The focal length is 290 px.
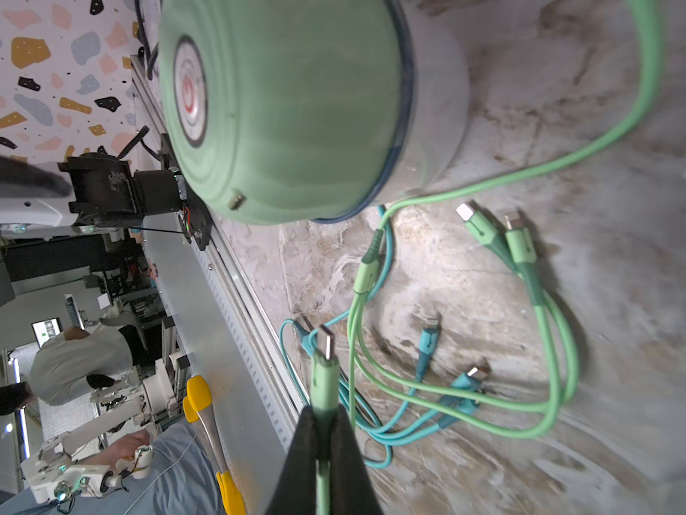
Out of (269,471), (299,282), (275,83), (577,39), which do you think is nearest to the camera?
(275,83)

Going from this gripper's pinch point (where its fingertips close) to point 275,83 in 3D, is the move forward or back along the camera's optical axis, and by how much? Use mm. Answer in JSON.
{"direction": "back", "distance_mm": 27}

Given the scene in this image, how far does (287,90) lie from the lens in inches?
2.72

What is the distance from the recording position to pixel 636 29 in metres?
0.098

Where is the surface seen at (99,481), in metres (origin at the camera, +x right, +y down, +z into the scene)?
(-0.619, 0.530, 0.692)

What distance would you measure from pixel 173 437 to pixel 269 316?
33.42 inches

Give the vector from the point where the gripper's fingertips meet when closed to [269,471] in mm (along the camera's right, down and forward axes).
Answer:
(-110, 260, 349)

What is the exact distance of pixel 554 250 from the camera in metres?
0.127

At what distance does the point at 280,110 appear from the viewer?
70 mm

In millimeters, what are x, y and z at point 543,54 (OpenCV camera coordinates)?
(76, -72, 115)

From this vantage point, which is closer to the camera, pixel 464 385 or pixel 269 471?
pixel 464 385

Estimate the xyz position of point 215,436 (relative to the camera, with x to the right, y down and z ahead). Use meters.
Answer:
(-0.281, 0.364, 0.615)

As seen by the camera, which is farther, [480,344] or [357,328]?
[357,328]

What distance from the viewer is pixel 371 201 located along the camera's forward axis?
114mm

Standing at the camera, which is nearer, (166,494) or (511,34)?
(511,34)

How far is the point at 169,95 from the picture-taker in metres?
0.093

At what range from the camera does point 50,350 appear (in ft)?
7.024

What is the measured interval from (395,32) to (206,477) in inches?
42.53

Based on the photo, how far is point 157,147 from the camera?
1.634 ft

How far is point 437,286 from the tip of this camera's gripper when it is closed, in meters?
0.101

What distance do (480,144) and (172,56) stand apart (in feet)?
0.417

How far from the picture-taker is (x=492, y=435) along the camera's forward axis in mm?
164

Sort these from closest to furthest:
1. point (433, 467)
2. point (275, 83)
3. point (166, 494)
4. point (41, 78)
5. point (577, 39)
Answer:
1. point (275, 83)
2. point (577, 39)
3. point (433, 467)
4. point (41, 78)
5. point (166, 494)

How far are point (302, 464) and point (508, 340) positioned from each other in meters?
0.121

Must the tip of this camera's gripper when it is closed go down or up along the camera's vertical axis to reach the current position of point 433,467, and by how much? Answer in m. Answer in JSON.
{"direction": "down", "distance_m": 0.082}

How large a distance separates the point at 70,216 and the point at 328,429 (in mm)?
419

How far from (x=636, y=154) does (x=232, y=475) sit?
2.575 ft
